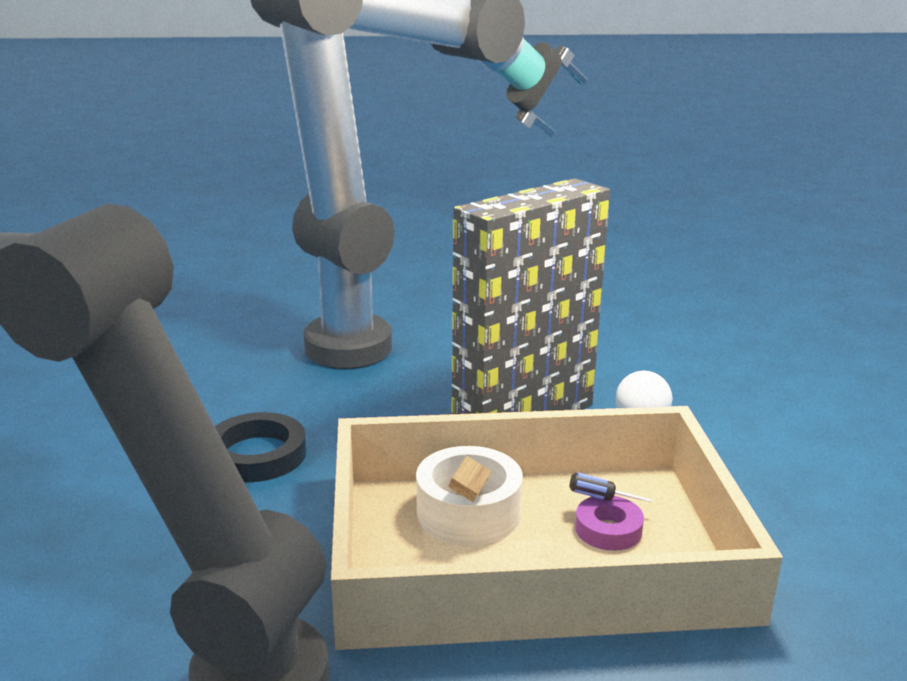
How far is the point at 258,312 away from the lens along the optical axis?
143.3 cm

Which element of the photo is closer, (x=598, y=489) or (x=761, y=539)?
(x=761, y=539)

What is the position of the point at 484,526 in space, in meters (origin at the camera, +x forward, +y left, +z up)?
(0.912, -0.030, -0.180)

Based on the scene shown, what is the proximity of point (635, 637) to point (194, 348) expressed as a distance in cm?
76.8

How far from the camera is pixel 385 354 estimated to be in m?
1.29

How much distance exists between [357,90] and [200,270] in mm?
1622

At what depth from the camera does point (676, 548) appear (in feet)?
3.02

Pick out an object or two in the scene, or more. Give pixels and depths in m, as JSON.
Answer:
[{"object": "screwdriver", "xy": [597, 487], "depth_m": 0.946}, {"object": "ball", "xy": [643, 391], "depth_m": 1.097}]

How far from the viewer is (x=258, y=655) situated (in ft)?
2.20

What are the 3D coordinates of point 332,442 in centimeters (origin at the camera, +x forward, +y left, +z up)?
(109.7, 14.1, -11.9)

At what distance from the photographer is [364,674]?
30.38 inches

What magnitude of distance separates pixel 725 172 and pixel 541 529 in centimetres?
147.3

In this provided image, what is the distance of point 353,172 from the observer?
1177 mm

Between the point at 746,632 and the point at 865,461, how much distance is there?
34.9cm

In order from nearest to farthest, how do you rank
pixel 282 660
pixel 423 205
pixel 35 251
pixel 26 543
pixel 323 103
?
pixel 35 251 < pixel 282 660 < pixel 26 543 < pixel 323 103 < pixel 423 205

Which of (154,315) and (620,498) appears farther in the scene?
(620,498)

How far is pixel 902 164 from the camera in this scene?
225.9 cm

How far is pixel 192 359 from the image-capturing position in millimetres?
1288
